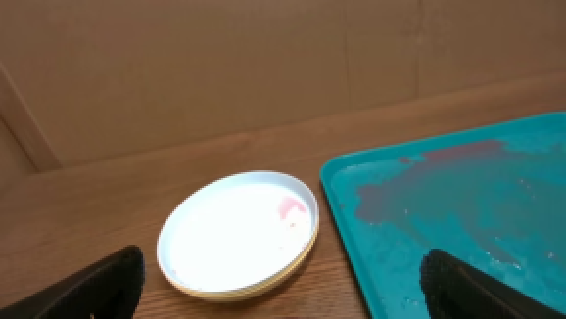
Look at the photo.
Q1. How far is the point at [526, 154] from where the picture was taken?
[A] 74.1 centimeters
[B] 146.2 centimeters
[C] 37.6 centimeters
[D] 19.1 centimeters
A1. C

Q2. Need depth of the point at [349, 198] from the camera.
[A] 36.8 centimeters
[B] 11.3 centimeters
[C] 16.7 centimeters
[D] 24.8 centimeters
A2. A

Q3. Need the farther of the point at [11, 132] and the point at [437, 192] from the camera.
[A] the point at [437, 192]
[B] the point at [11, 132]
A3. B

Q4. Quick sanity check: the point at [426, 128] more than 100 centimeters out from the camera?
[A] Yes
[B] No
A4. B

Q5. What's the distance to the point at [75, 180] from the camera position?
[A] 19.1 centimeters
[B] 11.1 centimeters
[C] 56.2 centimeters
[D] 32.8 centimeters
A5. C

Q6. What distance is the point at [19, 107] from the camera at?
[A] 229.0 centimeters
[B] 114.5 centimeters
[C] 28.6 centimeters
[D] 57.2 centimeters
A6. D

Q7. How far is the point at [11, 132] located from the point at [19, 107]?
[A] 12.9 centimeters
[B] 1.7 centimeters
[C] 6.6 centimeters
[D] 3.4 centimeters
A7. C

